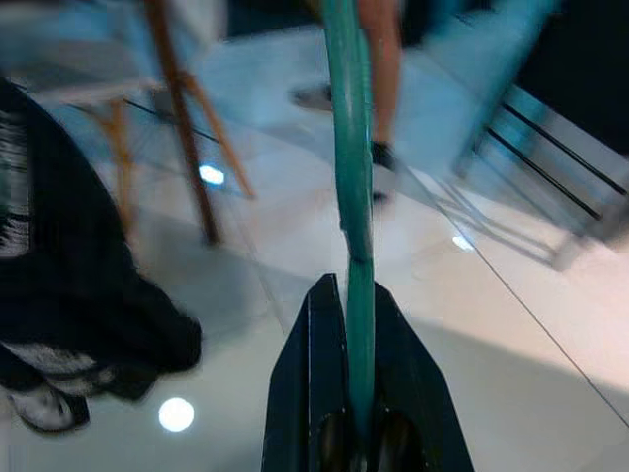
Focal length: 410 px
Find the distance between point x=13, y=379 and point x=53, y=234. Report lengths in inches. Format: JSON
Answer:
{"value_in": 6.9}
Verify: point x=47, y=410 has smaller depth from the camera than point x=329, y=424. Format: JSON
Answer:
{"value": false}
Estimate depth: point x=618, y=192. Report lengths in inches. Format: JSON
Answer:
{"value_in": 42.9}
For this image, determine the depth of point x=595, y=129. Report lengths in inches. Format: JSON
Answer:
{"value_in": 37.3}
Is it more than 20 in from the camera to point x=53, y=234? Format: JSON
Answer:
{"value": false}
